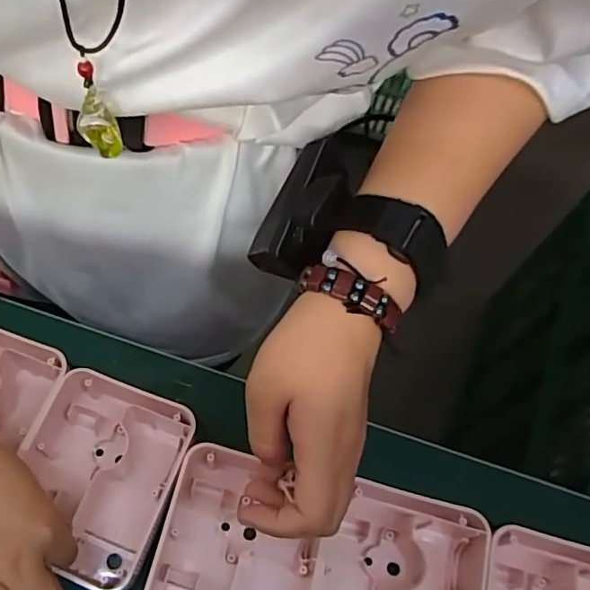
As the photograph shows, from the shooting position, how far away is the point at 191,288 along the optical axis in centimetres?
38.7

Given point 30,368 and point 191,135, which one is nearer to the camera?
point 191,135

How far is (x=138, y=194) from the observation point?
1.086ft

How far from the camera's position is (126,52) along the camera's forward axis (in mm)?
215

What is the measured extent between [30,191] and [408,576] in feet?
1.114

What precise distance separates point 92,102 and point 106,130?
0.045 feet

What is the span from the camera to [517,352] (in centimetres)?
107.5

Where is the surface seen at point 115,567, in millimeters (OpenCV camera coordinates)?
(-119, 180, 333)

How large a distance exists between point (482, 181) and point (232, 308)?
19.7 centimetres

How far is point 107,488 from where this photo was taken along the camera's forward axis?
0.358 m

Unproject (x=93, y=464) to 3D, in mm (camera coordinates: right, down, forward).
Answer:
(-143, 119, 364)

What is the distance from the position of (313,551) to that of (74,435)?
18.5cm

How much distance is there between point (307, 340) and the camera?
263 millimetres

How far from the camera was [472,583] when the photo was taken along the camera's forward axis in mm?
338

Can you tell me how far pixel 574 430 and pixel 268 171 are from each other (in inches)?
22.16

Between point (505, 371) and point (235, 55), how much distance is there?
987mm

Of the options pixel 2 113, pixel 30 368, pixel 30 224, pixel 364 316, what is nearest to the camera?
pixel 364 316

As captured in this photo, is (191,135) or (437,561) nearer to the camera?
(191,135)

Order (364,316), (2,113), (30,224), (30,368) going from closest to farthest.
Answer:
(364,316), (2,113), (30,224), (30,368)

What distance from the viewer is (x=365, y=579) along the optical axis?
35.3cm

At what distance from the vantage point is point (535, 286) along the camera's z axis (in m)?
1.107

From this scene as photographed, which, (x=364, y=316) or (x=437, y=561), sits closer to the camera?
(x=364, y=316)

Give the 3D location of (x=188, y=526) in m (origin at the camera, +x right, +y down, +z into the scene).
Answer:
(-0.071, 0.154, 0.346)
